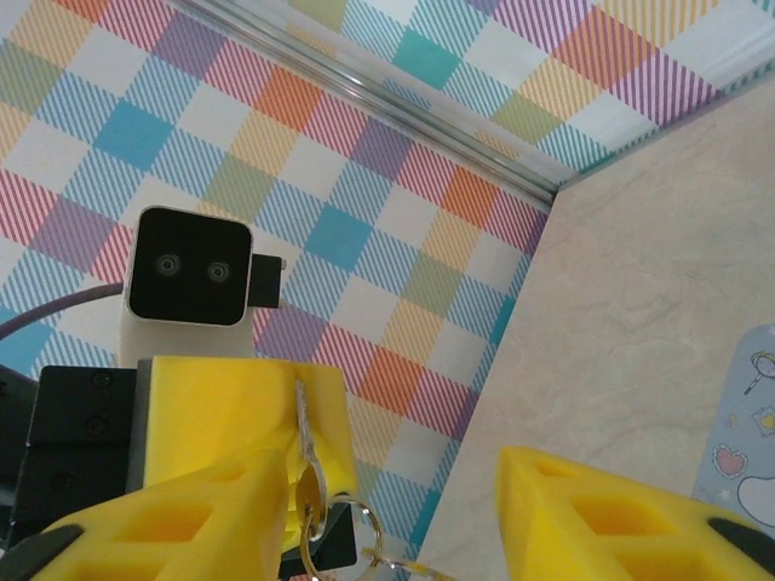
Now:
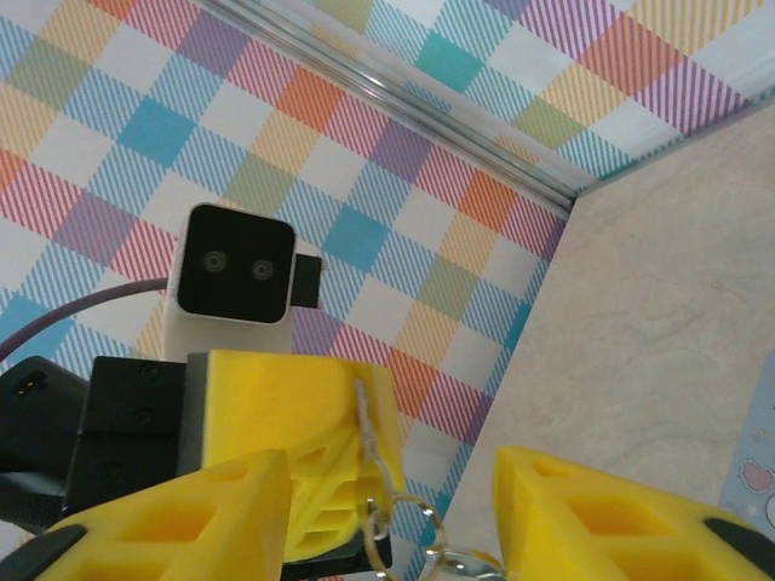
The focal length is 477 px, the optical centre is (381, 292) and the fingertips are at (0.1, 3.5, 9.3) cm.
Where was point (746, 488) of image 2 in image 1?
[719, 473]
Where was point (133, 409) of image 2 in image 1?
[85, 418]
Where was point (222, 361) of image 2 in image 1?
[163, 367]
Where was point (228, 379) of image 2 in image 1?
[170, 385]
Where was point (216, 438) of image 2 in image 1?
[158, 446]
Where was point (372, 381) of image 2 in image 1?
[313, 382]
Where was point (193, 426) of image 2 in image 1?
[139, 434]
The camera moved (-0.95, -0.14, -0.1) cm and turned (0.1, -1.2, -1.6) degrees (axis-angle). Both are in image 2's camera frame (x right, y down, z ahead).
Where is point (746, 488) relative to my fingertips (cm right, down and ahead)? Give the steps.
Match in image 1: (719, 473)
Lens distortion: small
With the camera's turn undone = (719, 473) rotated by (-0.1, 1.2, 1.6) degrees = (729, 486)
Shift in x = 729 - 746 = -17 px
Pixels from centre = 729 - 381 = 348 px
Depth = (focal length * move right - pixels from centre * move ahead) / shift = (477 * (-0.95) - 348 * (-0.1)) / (-17) = (-453.15 - (-34.8)) / (-17) = -418.35 / (-17) = 24.6 cm
Right of the camera ≈ 19.0 cm
Down from the camera ≈ 10.2 cm
Offset = (right, down, depth) - fingertips = (19.0, 10.2, 24.6) - (0.1, 3.5, 9.3) = (18.9, 6.7, 15.3) cm
Between the fingers? no
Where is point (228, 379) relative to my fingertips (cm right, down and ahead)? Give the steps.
Match in image 1: (170, 385)
Lens distortion: small
With the camera's turn undone = (170, 385) rotated by (-0.1, 1.2, 1.6) degrees = (179, 379)
Shift in x = 179 - 228 = -49 px
Pixels from centre = 179 - 381 = -202 px
Depth = (focal length * move right - pixels from centre * move ahead) / shift = (477 * (-0.95) - (-202) * (-0.1)) / (-49) = (-453.15 - 20.2) / (-49) = -473.35 / (-49) = 9.7 cm
Right of the camera = (x - centre x) * depth / focal length = (228 - 381) * 9.7 / 477 = -3.1 cm
Down from the camera = (y - centre y) * depth / focal length = (379 - 292) * 9.7 / 477 = 1.8 cm
Offset = (right, down, depth) - fingertips = (-3.1, 1.8, 9.7) - (0.1, 3.5, 9.3) = (-3.2, -1.7, 0.4) cm
Between the fingers? maybe
